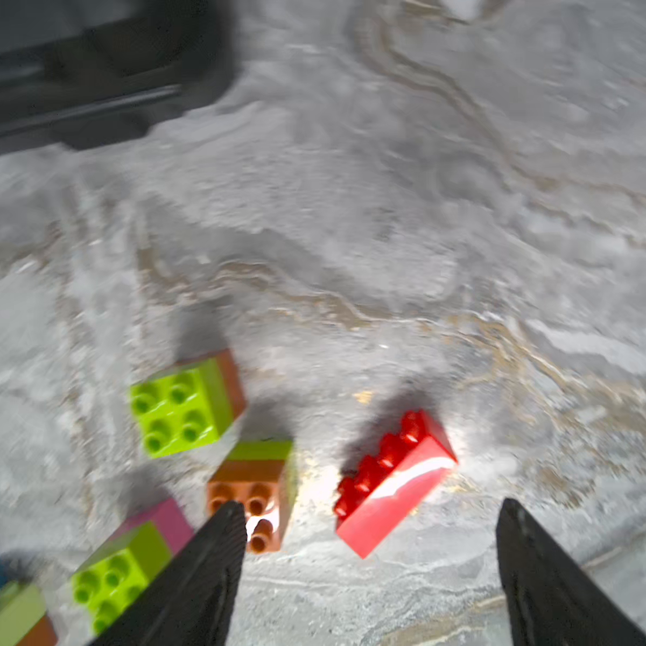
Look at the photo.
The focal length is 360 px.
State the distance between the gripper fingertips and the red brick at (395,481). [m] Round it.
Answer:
Roughly 0.07m.
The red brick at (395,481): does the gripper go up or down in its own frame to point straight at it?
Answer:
Down.
